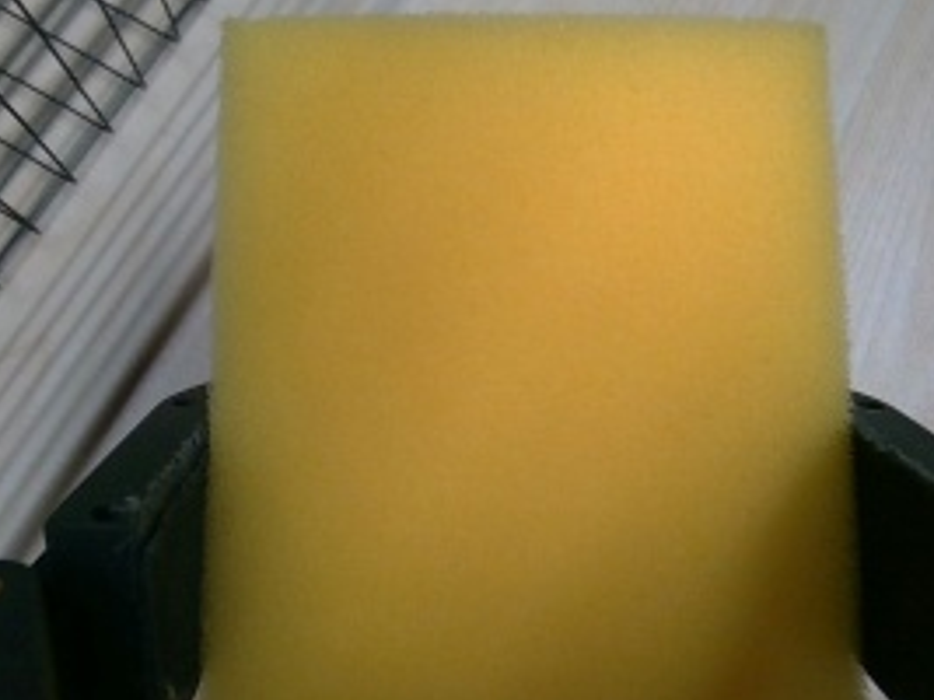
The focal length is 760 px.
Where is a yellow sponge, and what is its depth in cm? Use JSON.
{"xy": [533, 603], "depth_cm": 7.5}
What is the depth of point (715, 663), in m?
0.075
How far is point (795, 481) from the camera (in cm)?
7.8
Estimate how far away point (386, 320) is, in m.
0.075
